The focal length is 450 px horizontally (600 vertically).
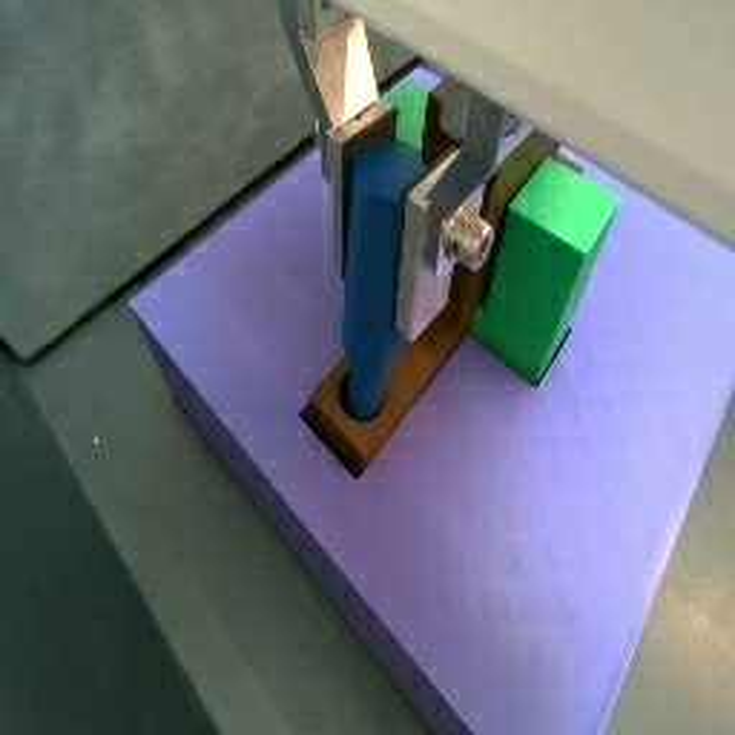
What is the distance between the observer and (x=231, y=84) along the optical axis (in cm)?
32.8

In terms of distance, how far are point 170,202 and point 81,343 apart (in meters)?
0.091

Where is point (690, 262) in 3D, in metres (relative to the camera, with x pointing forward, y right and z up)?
(0.224, 0.167, 0.041)

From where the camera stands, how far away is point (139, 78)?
29.5 cm

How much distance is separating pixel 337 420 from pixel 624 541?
0.359 ft

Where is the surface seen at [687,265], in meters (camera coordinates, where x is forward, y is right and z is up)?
(0.223, 0.165, 0.040)

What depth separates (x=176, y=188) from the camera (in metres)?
0.310

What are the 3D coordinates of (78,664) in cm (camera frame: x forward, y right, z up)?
(14.4, -9.1, -7.1)

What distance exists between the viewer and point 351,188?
134mm

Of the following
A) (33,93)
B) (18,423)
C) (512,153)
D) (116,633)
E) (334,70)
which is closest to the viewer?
(334,70)

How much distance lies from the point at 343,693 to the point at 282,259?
0.154 meters

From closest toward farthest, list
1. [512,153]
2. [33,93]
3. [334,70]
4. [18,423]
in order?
[334,70]
[512,153]
[18,423]
[33,93]

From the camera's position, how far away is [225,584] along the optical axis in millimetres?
208

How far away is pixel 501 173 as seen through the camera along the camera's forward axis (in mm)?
148

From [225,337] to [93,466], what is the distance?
0.100 m

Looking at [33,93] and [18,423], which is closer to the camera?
[18,423]

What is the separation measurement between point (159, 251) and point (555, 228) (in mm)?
254

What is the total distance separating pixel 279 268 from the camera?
22.8 centimetres

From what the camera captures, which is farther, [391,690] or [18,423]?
[18,423]

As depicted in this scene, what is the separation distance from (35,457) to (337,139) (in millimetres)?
192

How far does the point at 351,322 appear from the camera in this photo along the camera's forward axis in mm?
149

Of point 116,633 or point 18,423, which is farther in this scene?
point 18,423

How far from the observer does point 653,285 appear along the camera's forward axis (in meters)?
0.217
